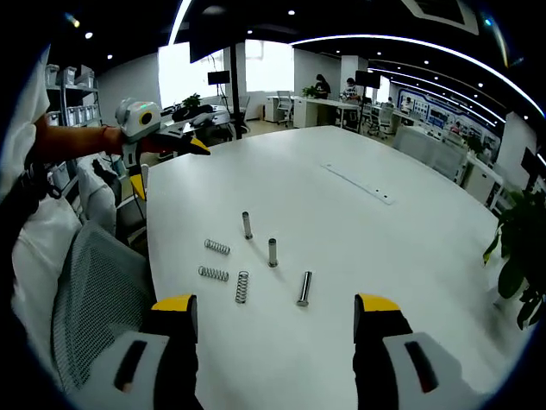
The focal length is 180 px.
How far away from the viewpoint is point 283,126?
4287 millimetres

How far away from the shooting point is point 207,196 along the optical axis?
46.8 cm

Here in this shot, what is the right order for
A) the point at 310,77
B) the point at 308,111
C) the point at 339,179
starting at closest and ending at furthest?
the point at 339,179 < the point at 308,111 < the point at 310,77

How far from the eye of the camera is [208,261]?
0.30 m

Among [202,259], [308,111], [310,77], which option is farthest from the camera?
[310,77]

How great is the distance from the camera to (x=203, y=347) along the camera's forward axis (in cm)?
17.9

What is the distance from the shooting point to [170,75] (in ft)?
9.67

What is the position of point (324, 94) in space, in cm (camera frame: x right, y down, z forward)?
(131.3, -287.0, 394.4)

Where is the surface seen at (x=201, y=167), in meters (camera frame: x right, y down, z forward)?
(-0.264, -0.141, 0.626)

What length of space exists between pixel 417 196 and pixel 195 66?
4.87 meters

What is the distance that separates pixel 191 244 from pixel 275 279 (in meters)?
0.18

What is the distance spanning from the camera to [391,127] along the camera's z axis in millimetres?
3992

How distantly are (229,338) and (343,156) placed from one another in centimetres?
71.2

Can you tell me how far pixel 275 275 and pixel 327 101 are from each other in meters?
4.26

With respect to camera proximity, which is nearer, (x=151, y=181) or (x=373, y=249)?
(x=373, y=249)

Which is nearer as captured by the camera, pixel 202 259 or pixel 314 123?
pixel 202 259

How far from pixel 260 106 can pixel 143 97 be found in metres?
3.21

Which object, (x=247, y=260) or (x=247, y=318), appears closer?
(x=247, y=318)

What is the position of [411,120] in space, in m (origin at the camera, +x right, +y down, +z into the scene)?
(3.790, -2.402, 3.551)

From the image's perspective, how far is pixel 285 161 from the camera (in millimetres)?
633

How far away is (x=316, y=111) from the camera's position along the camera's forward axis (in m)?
3.66

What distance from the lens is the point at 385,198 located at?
1.471ft

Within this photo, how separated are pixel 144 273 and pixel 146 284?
0.079 ft
